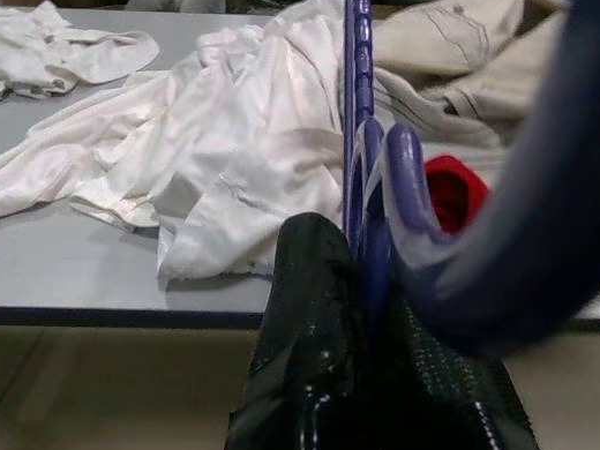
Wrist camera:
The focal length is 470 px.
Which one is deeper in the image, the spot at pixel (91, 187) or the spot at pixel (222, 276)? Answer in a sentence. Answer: Of the spot at pixel (222, 276) and the spot at pixel (91, 187), the one with the larger depth is the spot at pixel (91, 187).
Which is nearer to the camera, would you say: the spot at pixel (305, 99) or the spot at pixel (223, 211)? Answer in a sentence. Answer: Weighing the spot at pixel (305, 99) against the spot at pixel (223, 211) for camera distance, the nearer is the spot at pixel (223, 211).
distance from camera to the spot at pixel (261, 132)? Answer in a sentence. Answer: The distance from the camera to the spot at pixel (261, 132) comes out to 11.2 in.
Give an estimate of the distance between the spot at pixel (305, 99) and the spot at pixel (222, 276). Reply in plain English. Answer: Straight-line distance, the spot at pixel (305, 99) to the spot at pixel (222, 276): 5.1 in.
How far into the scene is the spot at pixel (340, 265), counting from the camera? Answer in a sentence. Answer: The z-distance from the camera to the spot at pixel (340, 265) is 2.9 in.
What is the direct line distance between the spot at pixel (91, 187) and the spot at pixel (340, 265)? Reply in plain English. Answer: Straight-line distance, the spot at pixel (91, 187) to the spot at pixel (340, 265): 12.6 in.
